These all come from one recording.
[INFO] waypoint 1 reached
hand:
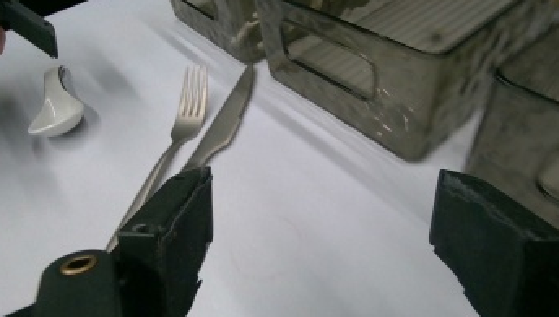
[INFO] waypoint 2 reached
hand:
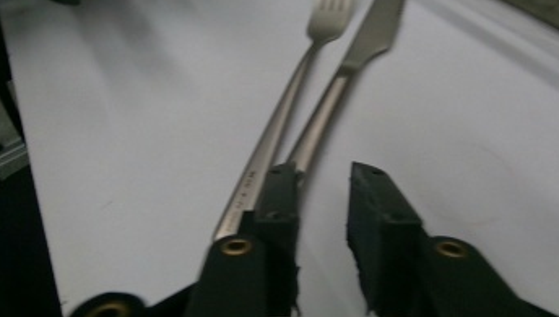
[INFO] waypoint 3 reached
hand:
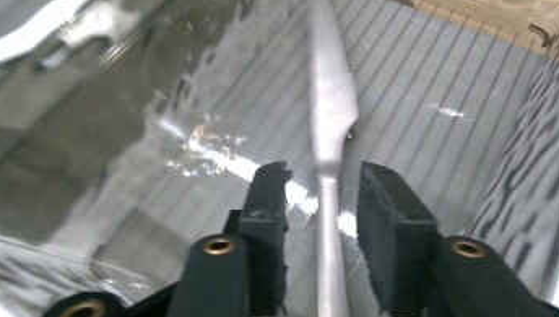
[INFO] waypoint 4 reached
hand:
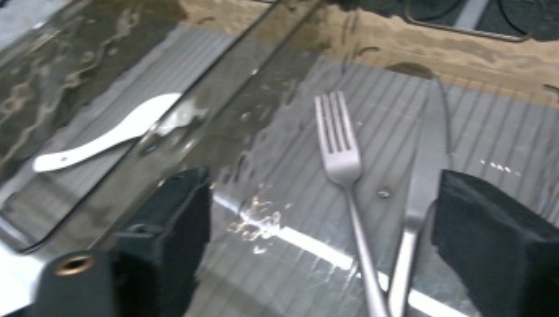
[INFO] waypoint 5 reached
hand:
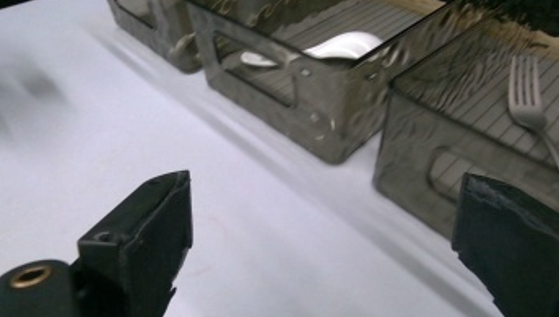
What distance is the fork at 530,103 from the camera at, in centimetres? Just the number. 26.5
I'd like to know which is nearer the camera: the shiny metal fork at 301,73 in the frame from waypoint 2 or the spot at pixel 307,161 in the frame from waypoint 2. spot at pixel 307,161 in the frame from waypoint 2
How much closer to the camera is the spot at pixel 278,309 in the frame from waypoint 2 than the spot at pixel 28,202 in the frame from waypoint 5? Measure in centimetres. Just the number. 15.8
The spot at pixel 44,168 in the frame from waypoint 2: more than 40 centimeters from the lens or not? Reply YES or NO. NO
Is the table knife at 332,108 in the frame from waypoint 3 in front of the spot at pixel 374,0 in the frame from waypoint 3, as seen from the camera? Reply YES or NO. YES
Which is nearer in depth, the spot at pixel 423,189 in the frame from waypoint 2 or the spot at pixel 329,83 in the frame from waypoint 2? spot at pixel 423,189 in the frame from waypoint 2
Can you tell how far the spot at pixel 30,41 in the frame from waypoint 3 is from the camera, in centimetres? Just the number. 22.1
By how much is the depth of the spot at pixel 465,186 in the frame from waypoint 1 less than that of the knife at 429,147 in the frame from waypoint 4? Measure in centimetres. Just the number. 14.2
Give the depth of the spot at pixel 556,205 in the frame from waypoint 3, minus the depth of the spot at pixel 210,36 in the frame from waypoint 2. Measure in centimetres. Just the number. -13.2
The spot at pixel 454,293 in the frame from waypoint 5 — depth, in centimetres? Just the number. 17.2
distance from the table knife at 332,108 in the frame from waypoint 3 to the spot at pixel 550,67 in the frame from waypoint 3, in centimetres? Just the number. 11.5
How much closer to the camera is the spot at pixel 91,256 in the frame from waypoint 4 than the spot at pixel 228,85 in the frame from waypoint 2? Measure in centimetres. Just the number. 13.6
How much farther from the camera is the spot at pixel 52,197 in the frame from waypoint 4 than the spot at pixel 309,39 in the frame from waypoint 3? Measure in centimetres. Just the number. 4.9
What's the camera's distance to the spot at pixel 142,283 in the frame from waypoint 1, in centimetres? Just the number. 6.7
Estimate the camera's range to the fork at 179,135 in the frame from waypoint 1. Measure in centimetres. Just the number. 26.6
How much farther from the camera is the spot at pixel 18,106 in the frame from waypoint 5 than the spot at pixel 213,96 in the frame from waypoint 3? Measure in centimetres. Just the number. 10.8
